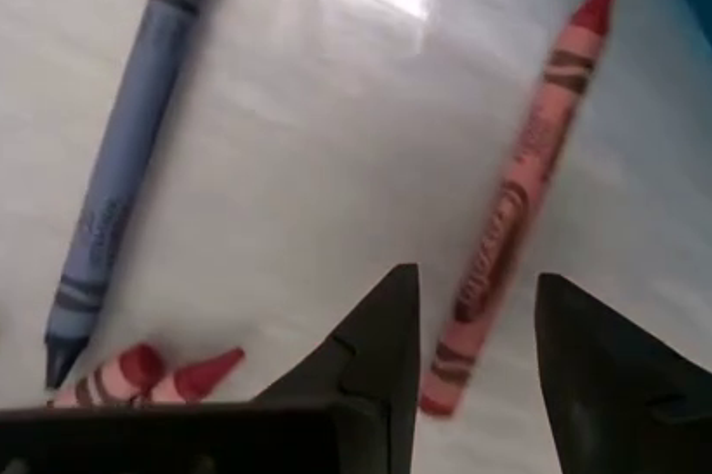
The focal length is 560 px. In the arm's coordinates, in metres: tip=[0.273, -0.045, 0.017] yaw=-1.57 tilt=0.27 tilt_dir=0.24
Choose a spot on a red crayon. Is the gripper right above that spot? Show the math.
Red crayon: pixel (523, 226)
Going straight down, the gripper lands at: (479, 296)
Error right in the image ≈ 0.008 m
Error up in the image ≈ 0.014 m
Image right, in the arm's axes = (cos(yaw), sin(yaw)) = (cos(-1.57), sin(-1.57)) = (0.001, -1.000)
Image up, in the arm's axes = (-sin(yaw), cos(yaw)) = (1.000, 0.001)
Move = error right * image right + error up * image up = 0.008 * (0.001, -1.000) + 0.014 * (1.000, 0.001) = (0.014, -0.008) m
New position = tip + move = (0.273, -0.045) + (0.014, -0.008) = (0.287, -0.053) m
Length of the move = sqrt(0.014^2 + (-0.008)^2) = 0.016 m
Lined up (within 0.02 m)? 0.016 < 0.02, so yes
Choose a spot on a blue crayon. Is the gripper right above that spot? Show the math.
Blue crayon: pixel (127, 165)
Going straight down, the gripper lands at: (479, 296)
Error right in the image ≈ -0.068 m
Error up in the image ≈ 0.025 m
Image right, in the arm's axes = (cos(yaw), sin(yaw)) = (cos(-1.57), sin(-1.57)) = (0.001, -1.000)
Image up, in the arm's axes = (-sin(yaw), cos(yaw)) = (1.000, 0.001)
Move = error right * image right + error up * image up = -0.068 * (0.001, -1.000) + 0.025 * (1.000, 0.001) = (0.025, 0.068) m
New position = tip + move = (0.273, -0.045) + (0.025, 0.068) = (0.298, 0.023) m
Length of the move = sqrt(0.025^2 + 0.068^2) = 0.072 m
Lined up (within 0.02 m)? 0.072 >= 0.02, so no
